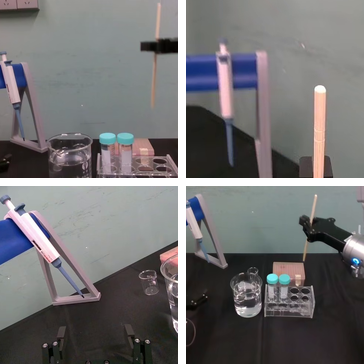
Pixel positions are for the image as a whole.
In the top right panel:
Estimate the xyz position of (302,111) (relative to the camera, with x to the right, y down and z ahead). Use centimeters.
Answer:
(10.1, 8.0, 98.4)

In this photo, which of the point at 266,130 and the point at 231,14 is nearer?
the point at 266,130

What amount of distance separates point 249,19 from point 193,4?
42.0 cm

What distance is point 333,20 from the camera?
775 millimetres

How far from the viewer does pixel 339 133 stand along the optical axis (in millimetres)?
889

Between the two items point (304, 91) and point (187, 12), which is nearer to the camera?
point (304, 91)

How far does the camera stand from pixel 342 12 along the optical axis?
0.747 m

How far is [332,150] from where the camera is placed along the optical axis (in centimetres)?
93.4

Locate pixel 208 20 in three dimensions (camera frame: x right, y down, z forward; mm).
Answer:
(-305, -318, 1251)

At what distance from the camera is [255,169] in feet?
2.107

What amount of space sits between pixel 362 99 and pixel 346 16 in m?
0.248

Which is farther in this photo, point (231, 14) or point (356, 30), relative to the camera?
point (231, 14)

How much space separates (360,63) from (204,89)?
1.457 ft

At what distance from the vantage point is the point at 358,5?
0.706 metres

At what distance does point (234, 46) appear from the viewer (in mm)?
1163

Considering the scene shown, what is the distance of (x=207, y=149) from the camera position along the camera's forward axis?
71.5 cm

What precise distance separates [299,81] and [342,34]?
249mm
